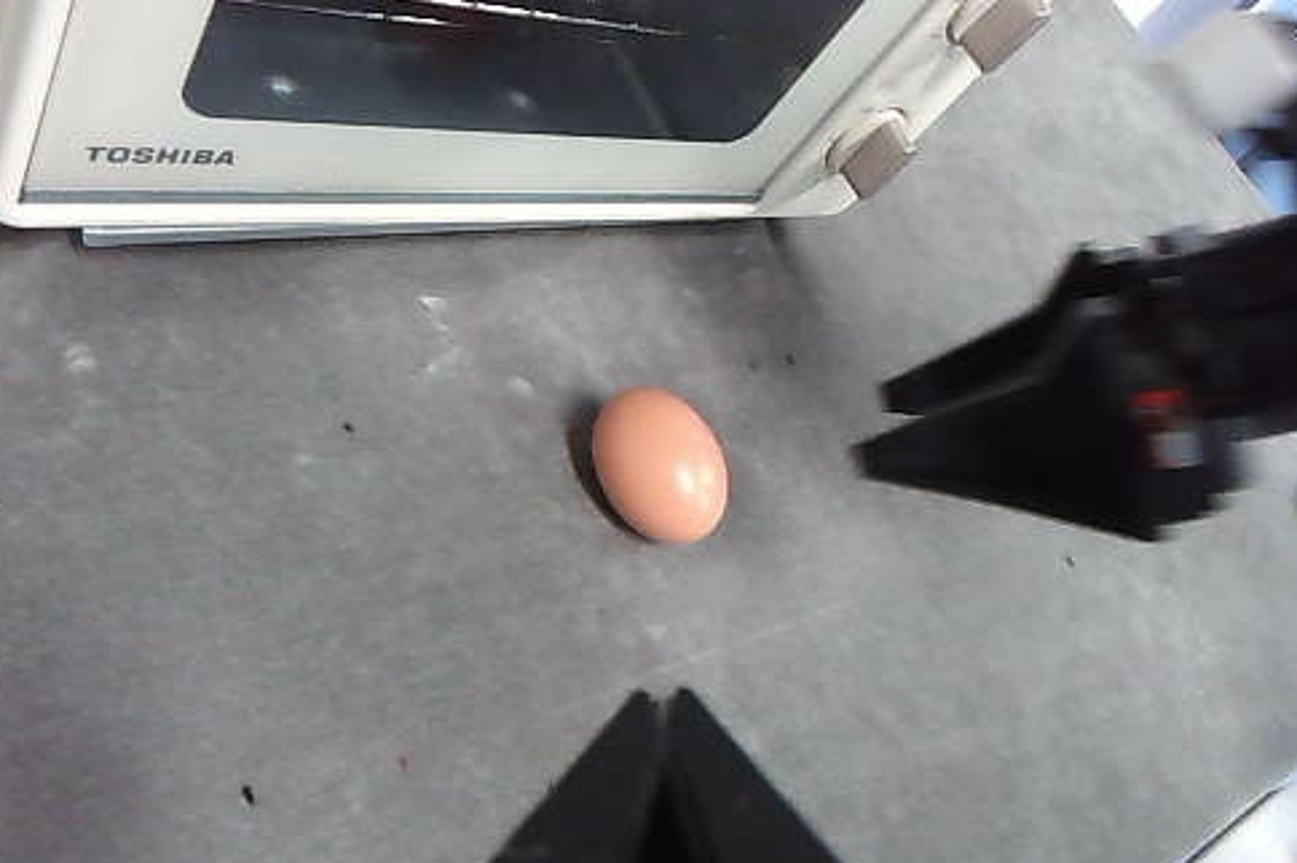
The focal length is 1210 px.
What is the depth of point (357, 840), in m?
0.324
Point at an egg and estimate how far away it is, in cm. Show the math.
Pixel: (663, 467)
Edges: (660, 389), (660, 542)
Apparent size = 542 - 389 = 153 px
True size ~ 5.5 cm
Depth = focal length * true size / apparent size = 1210 * 5.5 / 153 = 43.5 cm
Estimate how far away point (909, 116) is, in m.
0.516
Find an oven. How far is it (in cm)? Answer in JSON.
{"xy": [108, 1], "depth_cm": 28.5}
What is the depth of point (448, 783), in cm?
34.6
